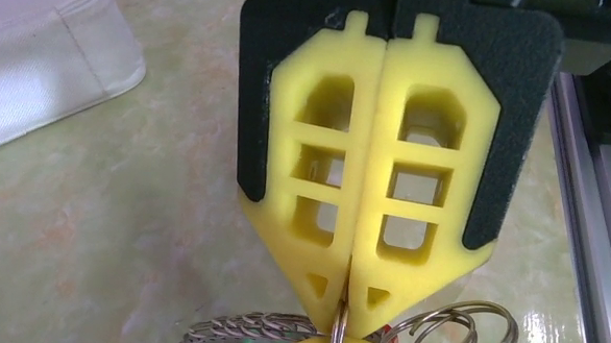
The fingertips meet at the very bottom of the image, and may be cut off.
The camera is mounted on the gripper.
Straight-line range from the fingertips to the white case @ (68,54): 37 cm.
